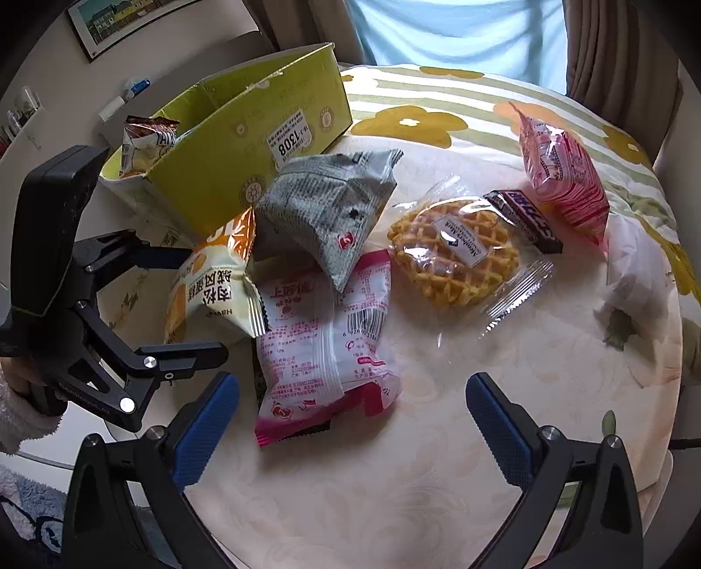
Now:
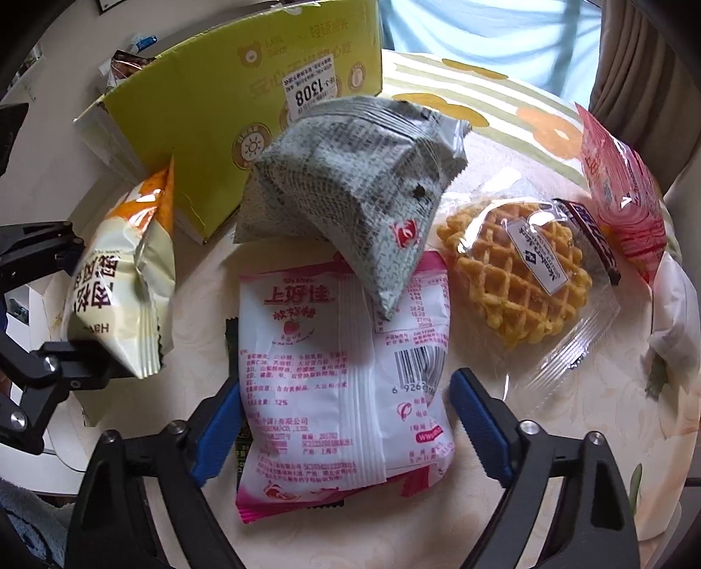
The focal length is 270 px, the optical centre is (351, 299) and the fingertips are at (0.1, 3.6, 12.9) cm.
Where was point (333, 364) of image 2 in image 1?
[310, 326]
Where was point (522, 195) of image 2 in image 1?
[458, 195]
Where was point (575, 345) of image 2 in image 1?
[503, 303]
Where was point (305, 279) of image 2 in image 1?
[295, 280]
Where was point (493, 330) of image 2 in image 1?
[427, 298]
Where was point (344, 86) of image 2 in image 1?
[316, 130]
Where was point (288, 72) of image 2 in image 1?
[270, 132]
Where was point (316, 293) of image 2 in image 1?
[302, 287]
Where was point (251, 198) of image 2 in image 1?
[257, 231]
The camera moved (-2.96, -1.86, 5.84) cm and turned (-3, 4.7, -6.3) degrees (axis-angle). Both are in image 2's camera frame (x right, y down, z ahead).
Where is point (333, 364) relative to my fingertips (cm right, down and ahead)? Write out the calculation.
In image 1: (310, 326)
Lens distortion: small
Without the rotation = (310, 326) rotated by (3, -4.7, 6.3) degrees = (285, 306)
Shift in y = 306 − 364 = -58 px
Pixels from centre = 306 − 299 = 7 px
Depth = (focal length × move down − pixels from centre × move ahead) ÷ shift = (270 × (-1.86) − 7 × 5.84) ÷ (-58) = (-502.2 − 40.88) ÷ (-58) = -543.08 ÷ (-58) = 9.4 cm
Right of the camera = (x − centre x) × depth ÷ focal length = (333 − 351) × 9.4 ÷ 270 = -0.6 cm
Down from the camera = (y − centre y) × depth ÷ focal length = (364 − 299) × 9.4 ÷ 270 = 2.3 cm
Offset = (right, down, depth) − fingertips = (-0.6, 2.3, 9.4) − (0.1, 3.6, 12.9) = (-0.7, -1.3, -3.5) cm
Between the fingers? no
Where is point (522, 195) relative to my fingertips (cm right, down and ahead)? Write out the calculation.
In image 1: (458, 195)
Lens distortion: too large to triangulate
Depth by eye ≈ 14.2 cm
Right of the camera ≈ 11.3 cm
Down from the camera ≈ -6.9 cm
Offset = (right, down, depth) − fingertips = (11.3, -6.9, 14.2) − (0.1, 3.6, 12.9) = (11.2, -10.5, 1.3) cm
Between the fingers? no
